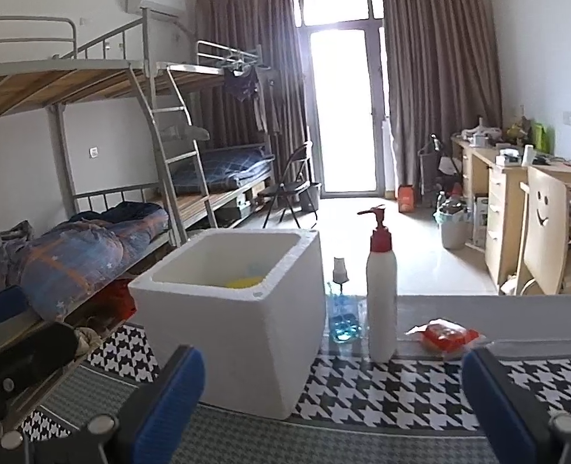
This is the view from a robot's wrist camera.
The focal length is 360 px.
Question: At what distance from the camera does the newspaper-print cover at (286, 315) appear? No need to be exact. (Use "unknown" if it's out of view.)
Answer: unknown

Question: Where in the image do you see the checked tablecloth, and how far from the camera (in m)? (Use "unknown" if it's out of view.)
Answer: (390, 386), 0.4m

